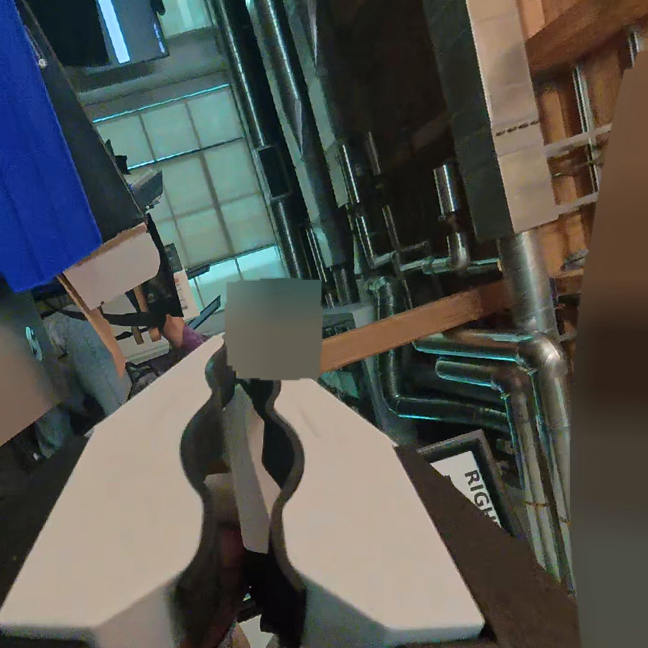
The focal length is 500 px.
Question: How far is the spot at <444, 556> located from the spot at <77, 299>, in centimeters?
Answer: 42.8 cm

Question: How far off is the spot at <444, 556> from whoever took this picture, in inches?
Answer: 2.9 in

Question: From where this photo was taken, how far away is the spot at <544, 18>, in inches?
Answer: 135.8 in

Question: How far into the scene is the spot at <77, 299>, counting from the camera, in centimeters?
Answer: 42.5 cm

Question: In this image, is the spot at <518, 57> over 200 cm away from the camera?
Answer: yes

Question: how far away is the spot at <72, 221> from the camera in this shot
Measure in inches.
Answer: 14.2 in

